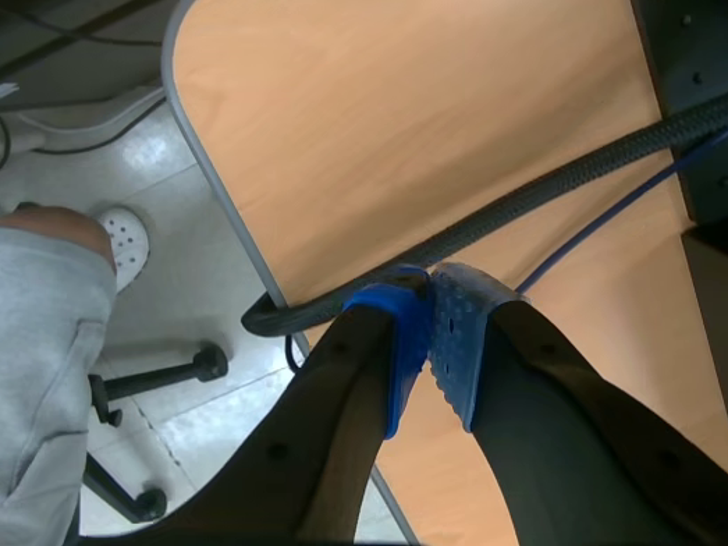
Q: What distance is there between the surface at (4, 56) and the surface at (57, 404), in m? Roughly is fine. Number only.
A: 0.35
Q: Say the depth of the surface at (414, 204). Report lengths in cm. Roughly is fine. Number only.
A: 31
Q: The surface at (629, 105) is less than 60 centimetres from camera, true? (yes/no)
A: yes
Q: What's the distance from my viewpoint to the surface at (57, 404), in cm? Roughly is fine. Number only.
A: 59
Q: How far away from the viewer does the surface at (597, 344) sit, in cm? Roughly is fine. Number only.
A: 34
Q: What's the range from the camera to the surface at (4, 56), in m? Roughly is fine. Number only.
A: 0.49
